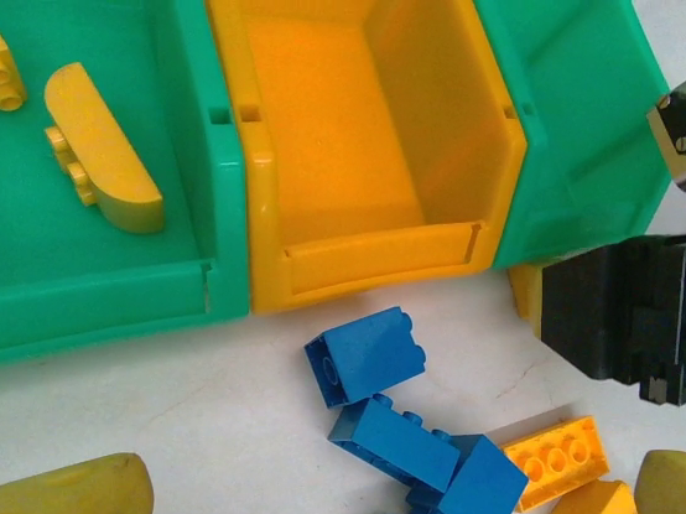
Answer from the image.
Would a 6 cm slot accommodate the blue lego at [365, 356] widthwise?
Yes
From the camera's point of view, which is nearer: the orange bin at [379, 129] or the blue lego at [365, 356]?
The blue lego
